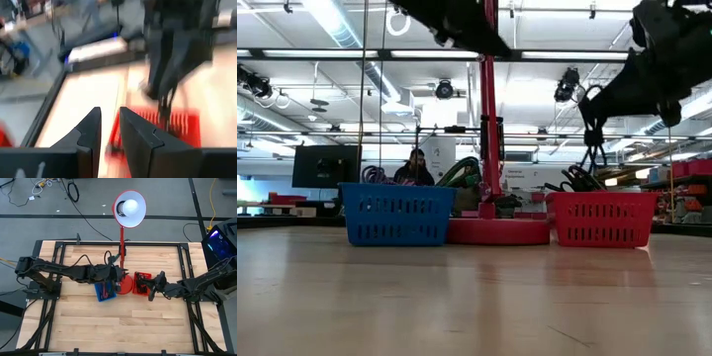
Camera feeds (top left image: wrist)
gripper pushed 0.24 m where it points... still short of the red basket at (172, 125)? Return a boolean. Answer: false
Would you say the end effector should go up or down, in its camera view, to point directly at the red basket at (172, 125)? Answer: down
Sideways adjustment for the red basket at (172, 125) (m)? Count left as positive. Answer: -0.130
